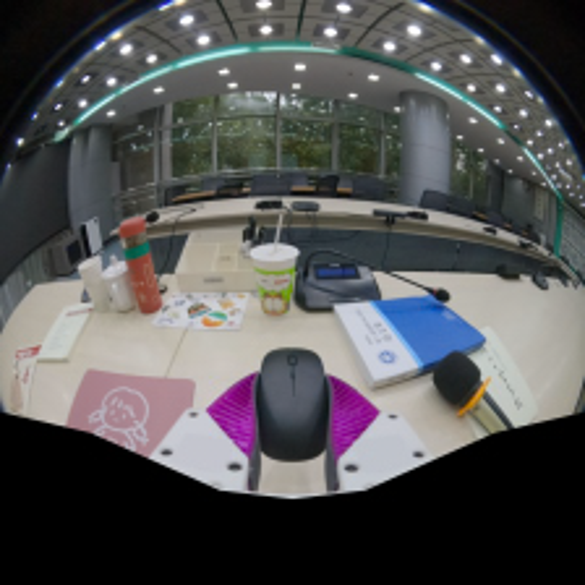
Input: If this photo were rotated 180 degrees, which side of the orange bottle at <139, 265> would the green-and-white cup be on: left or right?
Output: left
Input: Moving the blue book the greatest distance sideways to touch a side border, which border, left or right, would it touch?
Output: left
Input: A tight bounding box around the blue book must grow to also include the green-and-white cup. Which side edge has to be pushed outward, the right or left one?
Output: left
